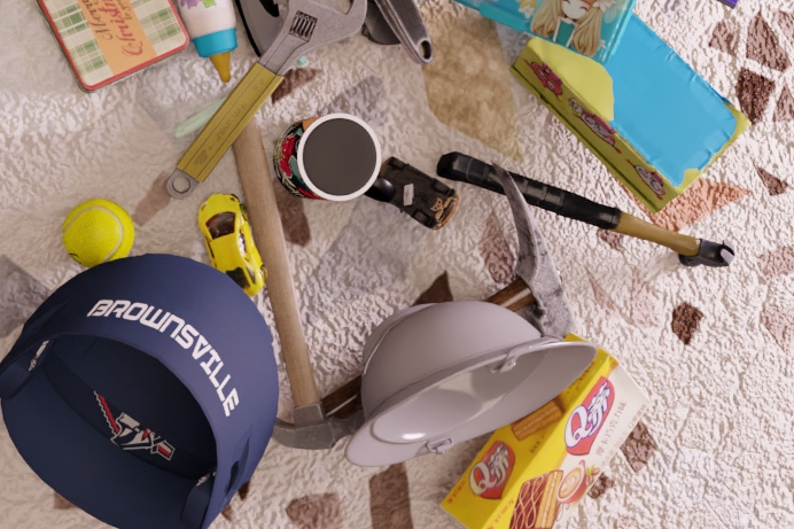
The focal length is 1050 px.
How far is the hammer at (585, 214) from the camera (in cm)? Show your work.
Edges: (437, 161), (730, 263)
Physical size parallel to the image plane ≈ 32.5 cm
Size in pixels = √((730 - 437)² + (263 - 161)²) = 310 px
Distance = focal length · physical size / size in pixels = 1050 · 32.5 / 310 = 110.1 cm
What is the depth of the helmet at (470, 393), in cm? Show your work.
Edges: (362, 412), (594, 347)
Physical size parallel to the image plane ≈ 22.7 cm
Size in pixels = √((594 - 362)² + (412 - 347)²) = 241 px
Distance = focal length · physical size / size in pixels = 1050 · 22.7 / 241 = 98.9 cm
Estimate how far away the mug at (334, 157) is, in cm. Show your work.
Edges: (272, 159), (382, 159)
Physical size parallel to the image plane ≈ 10.7 cm
Size in pixels = 382 - 272 = 110 px
Distance = focal length · physical size / size in pixels = 1050 · 10.7 / 110 = 102.1 cm
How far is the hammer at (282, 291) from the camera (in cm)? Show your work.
Edges: (255, 121), (301, 449)
Physical size parallel to the image plane ≈ 32.2 cm
Size in pixels = √((301 - 255)² + (449 - 121)²) = 331 px
Distance = focal length · physical size / size in pixels = 1050 · 32.2 / 331 = 102.1 cm
